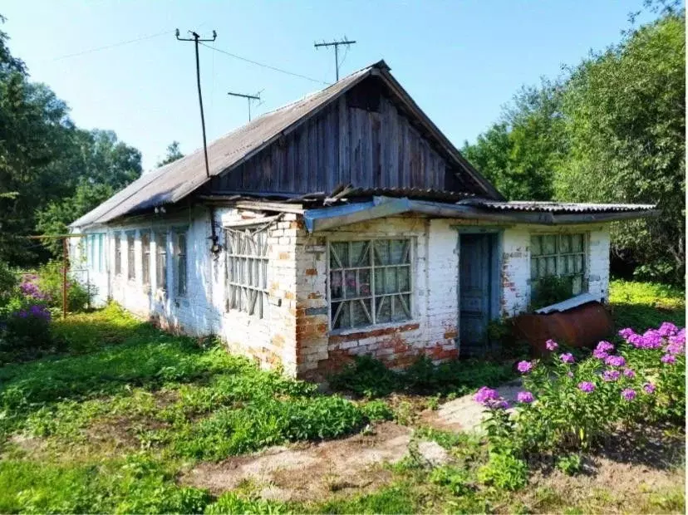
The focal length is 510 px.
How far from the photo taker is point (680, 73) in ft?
44.4

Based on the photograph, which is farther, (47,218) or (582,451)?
(47,218)

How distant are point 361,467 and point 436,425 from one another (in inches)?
51.6

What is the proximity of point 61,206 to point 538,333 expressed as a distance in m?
28.6

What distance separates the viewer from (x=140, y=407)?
232 inches

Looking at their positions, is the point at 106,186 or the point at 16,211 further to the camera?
the point at 106,186

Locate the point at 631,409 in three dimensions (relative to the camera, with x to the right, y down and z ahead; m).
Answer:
(2.50, 1.32, 4.48)

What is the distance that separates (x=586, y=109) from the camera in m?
15.7

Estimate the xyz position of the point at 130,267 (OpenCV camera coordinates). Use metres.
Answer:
(-5.69, 0.28, 13.66)

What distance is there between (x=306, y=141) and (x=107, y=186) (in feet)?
78.4

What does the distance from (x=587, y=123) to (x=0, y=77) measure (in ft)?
52.4

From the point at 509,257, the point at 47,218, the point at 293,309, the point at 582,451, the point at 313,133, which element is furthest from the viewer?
the point at 47,218

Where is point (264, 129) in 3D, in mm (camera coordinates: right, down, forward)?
(-1698, -2747, 10992)

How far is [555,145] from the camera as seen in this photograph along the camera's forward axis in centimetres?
2608

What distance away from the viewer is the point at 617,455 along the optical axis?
432cm

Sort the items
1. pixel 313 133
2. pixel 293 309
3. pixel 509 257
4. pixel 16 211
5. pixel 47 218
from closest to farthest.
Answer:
pixel 293 309 < pixel 509 257 < pixel 313 133 < pixel 16 211 < pixel 47 218

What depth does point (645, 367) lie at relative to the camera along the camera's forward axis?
4914 millimetres

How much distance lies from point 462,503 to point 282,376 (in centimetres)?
331

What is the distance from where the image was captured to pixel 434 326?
7562 mm

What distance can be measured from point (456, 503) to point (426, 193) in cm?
414

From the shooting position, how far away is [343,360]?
6.77 m

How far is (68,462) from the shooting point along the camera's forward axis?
4.62 m

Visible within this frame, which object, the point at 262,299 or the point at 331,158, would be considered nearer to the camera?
the point at 262,299
